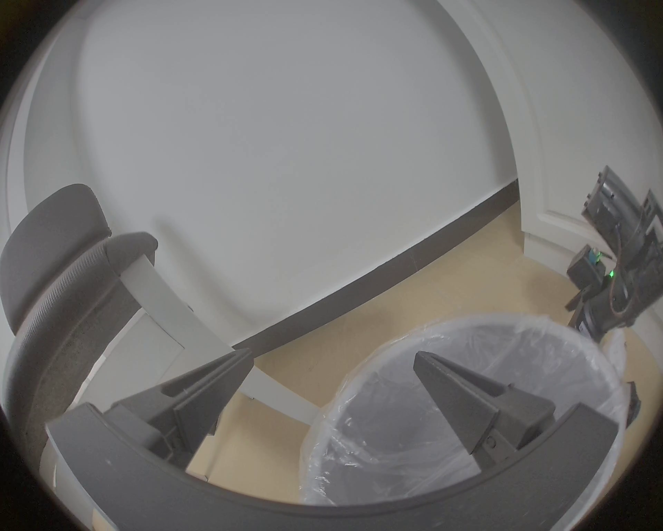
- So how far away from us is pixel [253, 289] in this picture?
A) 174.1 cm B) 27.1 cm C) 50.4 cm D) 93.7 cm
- C
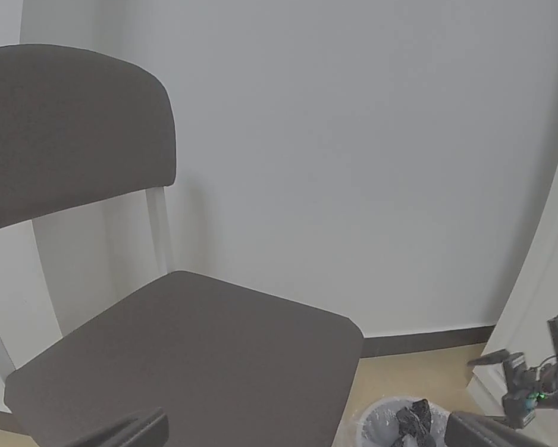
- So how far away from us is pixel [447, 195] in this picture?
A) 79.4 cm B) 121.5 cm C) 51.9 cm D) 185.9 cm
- A
